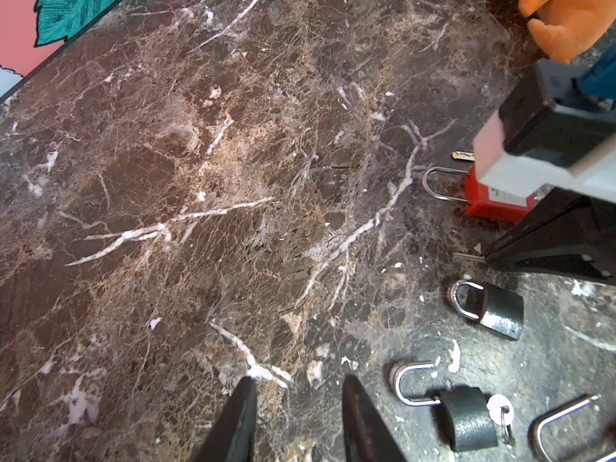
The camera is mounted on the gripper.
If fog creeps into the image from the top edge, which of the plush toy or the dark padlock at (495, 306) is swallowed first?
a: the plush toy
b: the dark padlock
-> a
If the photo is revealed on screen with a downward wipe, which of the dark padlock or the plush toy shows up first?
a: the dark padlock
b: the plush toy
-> b
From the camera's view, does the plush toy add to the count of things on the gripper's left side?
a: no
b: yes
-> a
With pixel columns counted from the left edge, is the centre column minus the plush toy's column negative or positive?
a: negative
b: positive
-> a
